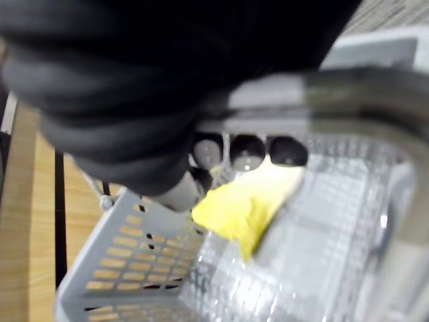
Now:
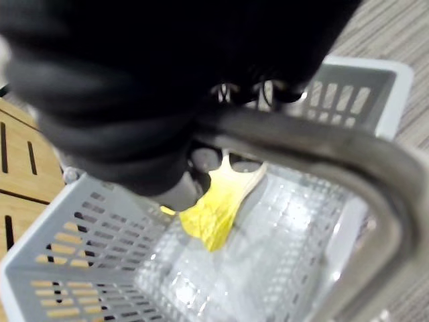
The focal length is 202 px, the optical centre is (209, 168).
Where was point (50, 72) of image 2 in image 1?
on the gripper
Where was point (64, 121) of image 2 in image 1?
on the gripper
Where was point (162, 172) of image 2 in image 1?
on the gripper
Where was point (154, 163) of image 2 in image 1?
on the gripper
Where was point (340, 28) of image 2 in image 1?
on the gripper
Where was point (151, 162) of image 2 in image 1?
on the gripper
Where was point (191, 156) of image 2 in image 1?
on the gripper
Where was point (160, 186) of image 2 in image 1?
on the gripper
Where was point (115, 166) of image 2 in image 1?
on the gripper
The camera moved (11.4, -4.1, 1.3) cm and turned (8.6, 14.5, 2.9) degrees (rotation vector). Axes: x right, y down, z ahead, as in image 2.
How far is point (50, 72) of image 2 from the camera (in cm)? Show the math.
In image 1: it moves with the camera, so can't triangulate
Depth by eye: about 4.3 cm
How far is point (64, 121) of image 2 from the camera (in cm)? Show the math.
In image 1: it moves with the camera, so can't triangulate
Depth by eye: about 5.3 cm
